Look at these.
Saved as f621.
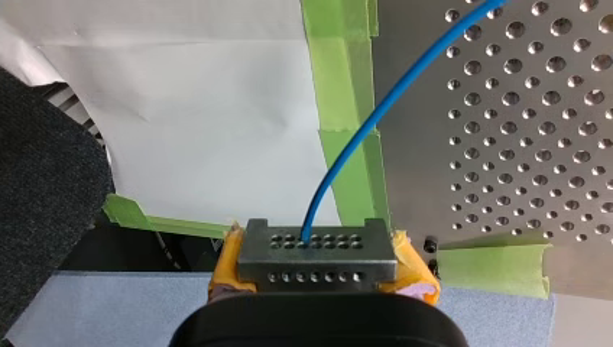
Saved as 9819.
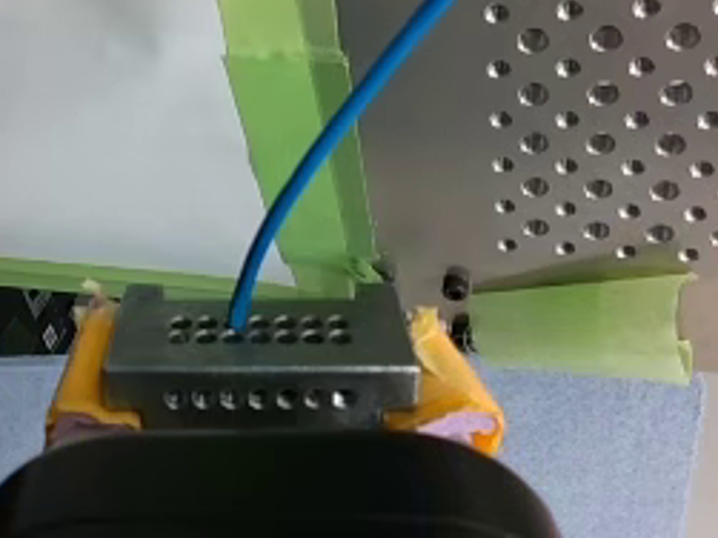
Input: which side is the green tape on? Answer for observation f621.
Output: right
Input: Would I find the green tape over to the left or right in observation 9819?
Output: right
